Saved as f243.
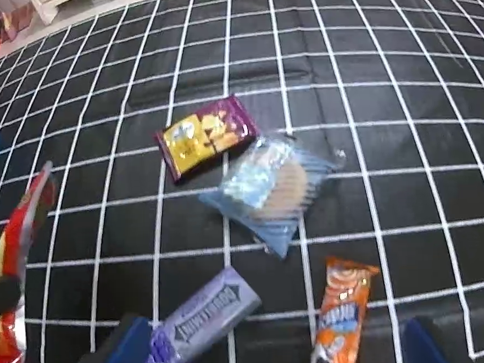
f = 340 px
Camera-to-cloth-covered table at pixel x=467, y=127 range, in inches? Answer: 10.0 inches
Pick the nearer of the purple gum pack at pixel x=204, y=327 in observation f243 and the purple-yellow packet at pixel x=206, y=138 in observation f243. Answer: the purple gum pack
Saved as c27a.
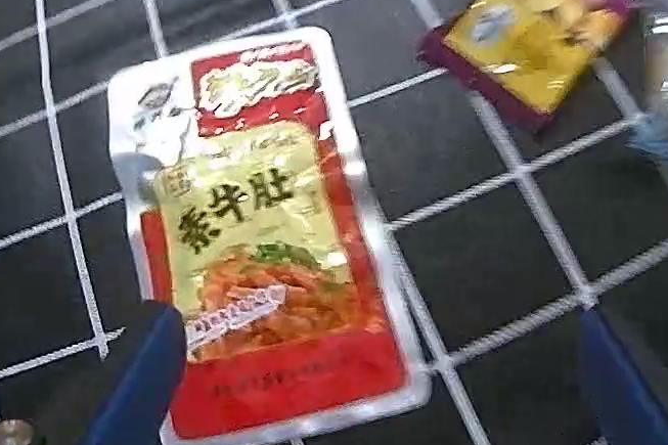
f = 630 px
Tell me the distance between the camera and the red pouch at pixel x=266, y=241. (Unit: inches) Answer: 7.6 inches
